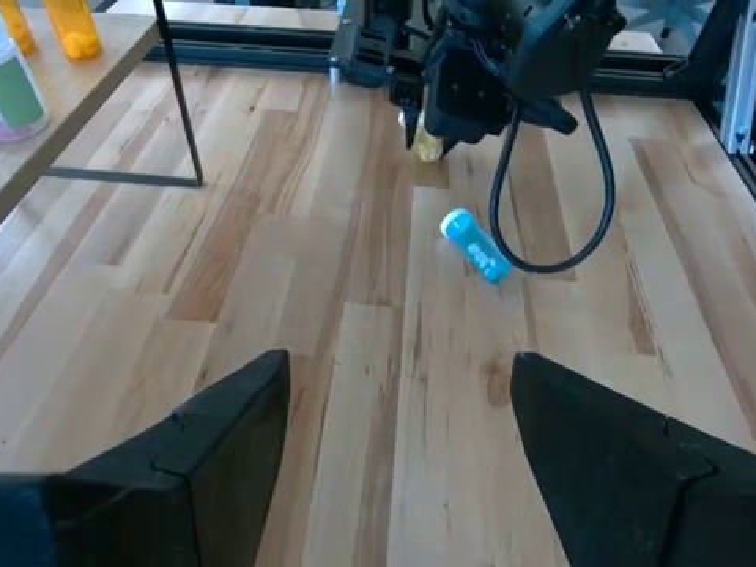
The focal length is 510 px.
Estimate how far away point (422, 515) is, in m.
0.28
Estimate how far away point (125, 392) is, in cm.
32.8
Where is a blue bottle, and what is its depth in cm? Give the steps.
Pixel: (476, 249)
Opposite edges: (449, 214), (507, 276)
Size in the image = sqrt((507 - 449)**2 + (276 - 214)**2) = 85 px
True size ~ 6.8 cm
Distance from the camera = focal length * true size / size in the image = 510 * 6.8 / 85 = 40.8 cm
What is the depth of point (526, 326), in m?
0.37
